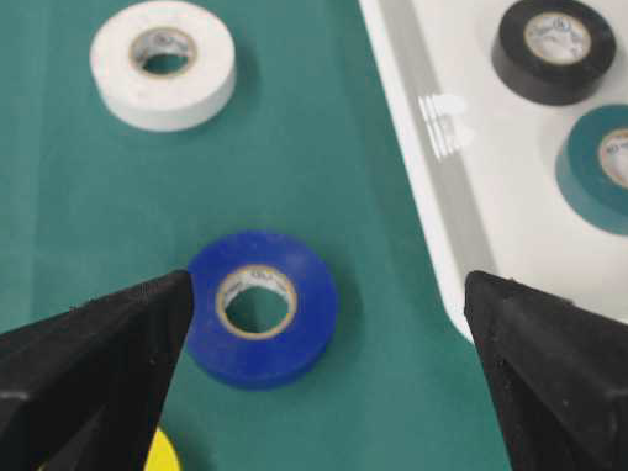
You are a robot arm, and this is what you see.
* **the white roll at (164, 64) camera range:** 46 cm
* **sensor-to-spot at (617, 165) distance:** 42 cm
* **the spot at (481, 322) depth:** 14 cm
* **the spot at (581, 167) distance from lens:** 41 cm
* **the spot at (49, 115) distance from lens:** 44 cm
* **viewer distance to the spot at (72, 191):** 41 cm
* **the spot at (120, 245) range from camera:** 40 cm
